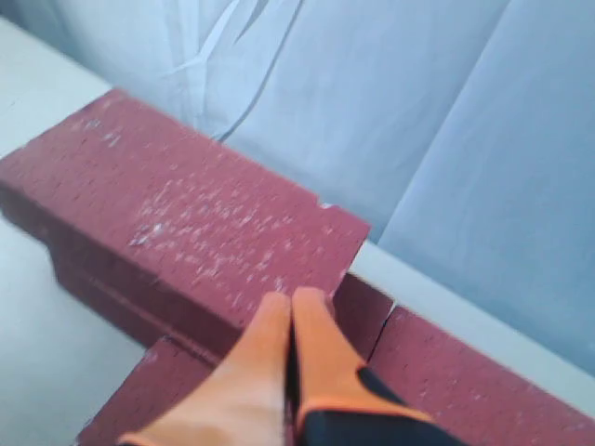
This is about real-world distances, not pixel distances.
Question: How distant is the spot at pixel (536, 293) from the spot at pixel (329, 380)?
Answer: Looks like 39.1 cm.

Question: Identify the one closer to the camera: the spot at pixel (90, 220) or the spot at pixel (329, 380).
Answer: Pretty sure it's the spot at pixel (329, 380).

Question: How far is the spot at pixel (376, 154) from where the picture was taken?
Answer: I'd say 41.9 cm.

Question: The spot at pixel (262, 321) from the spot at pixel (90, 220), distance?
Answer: My estimate is 20.3 cm.

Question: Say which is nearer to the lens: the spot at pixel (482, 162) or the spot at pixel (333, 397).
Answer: Should be the spot at pixel (333, 397).

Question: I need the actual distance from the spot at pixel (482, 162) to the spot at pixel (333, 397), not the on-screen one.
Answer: Just about 33.5 cm.

